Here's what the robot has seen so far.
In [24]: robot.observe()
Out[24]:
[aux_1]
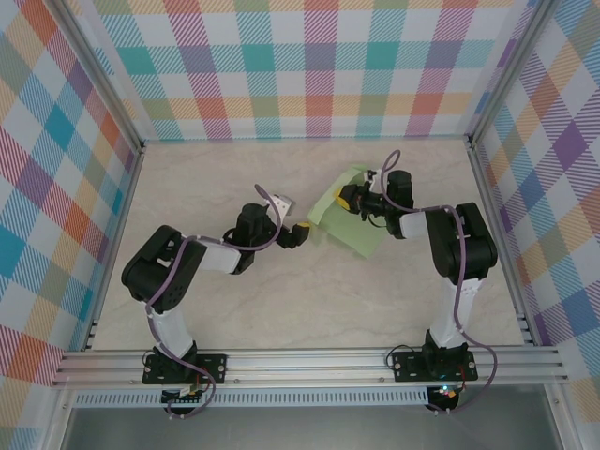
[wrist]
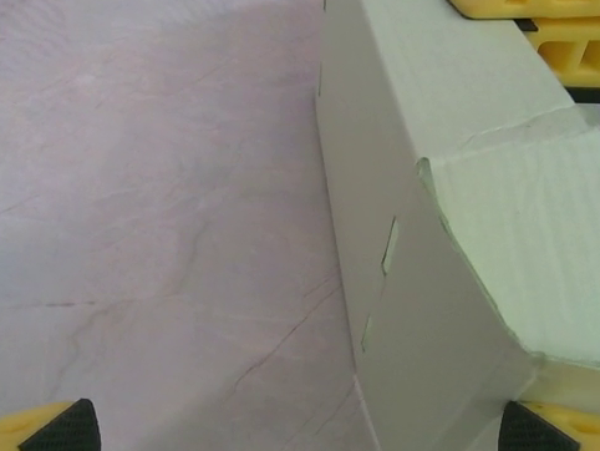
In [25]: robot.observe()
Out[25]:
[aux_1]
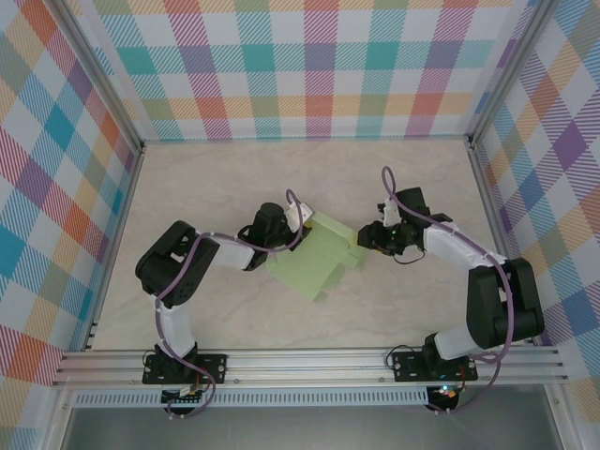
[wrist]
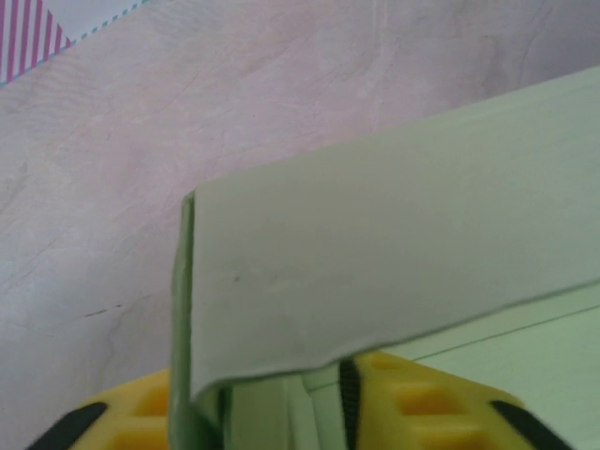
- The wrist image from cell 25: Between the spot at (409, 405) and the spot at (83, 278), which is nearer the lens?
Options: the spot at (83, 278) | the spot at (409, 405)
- the spot at (409, 405)
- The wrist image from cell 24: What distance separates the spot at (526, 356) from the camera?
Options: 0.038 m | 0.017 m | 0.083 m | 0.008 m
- 0.083 m
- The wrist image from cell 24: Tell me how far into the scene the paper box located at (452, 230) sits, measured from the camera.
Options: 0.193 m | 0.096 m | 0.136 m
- 0.096 m
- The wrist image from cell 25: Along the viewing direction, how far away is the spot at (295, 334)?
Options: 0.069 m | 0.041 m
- 0.069 m
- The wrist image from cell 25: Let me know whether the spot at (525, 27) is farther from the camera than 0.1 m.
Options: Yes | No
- Yes
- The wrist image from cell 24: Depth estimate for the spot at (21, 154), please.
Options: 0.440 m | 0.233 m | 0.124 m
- 0.233 m
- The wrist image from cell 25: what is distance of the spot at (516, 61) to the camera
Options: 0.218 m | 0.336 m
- 0.218 m
